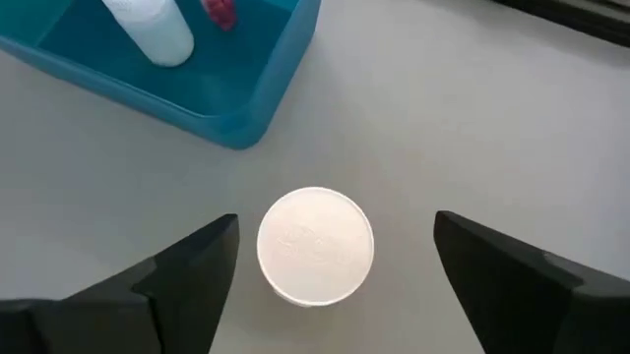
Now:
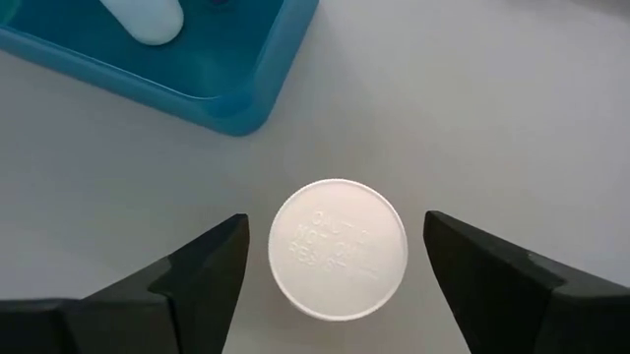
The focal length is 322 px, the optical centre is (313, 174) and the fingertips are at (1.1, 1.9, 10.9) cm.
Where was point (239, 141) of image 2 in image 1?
[238, 154]
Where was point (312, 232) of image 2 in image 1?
[295, 231]
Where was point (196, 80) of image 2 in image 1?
[202, 99]
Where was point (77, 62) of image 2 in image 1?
[95, 80]
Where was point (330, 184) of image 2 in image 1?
[310, 191]
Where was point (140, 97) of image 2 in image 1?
[152, 113]
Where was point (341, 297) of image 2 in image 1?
[318, 286]
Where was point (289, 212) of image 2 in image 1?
[275, 215]
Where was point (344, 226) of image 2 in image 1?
[321, 227]
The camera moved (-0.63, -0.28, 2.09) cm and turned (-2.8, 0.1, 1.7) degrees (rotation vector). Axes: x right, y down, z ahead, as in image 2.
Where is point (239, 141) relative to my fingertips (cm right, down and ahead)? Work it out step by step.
Match in image 1: (238, 154)
Lens distortion: small
Corrected for the turn = (238, 154) rotated by (2.8, -0.1, -1.7) degrees = (236, 140)
Shift in x = 236 - 239 = -3 px, too small to triangulate
Depth by eye: about 17.9 cm
Right of the camera = (x - centre x) * depth / focal length = (239 - 313) * 17.9 / 322 = -4.1 cm
Down from the camera = (y - centre y) * depth / focal length = (141 - 174) * 17.9 / 322 = -1.8 cm
Offset = (right, down, depth) - fingertips = (-4.1, -1.8, 17.9) - (1.1, 1.9, 10.9) = (-5.2, -3.7, 7.0) cm
Is that point where the fingertips would close? no
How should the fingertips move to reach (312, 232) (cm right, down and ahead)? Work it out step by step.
Match in image 1: (295, 231)
Lens distortion: small
Corrected for the turn = (295, 231) rotated by (2.8, -0.1, -1.7) degrees = (296, 215)
Shift in y = 215 - 232 = -17 px
Pixels from centre = 215 - 174 = 41 px
Depth = (focal length * move down - pixels from centre * move ahead) / shift = (322 * (-0.28) - 41 * 2.09) / (-17) = (-90.16 - 85.69) / (-17) = -175.85 / (-17) = 10.3 cm
Right of the camera = (x - centre x) * depth / focal length = (312 - 313) * 10.3 / 322 = 0.0 cm
Down from the camera = (y - centre y) * depth / focal length = (232 - 174) * 10.3 / 322 = 1.9 cm
Offset = (right, down, depth) - fingertips = (0.0, 1.9, 10.3) - (1.1, 1.9, 10.9) = (-1.1, 0.0, -0.6) cm
Is that point where the fingertips would close? yes
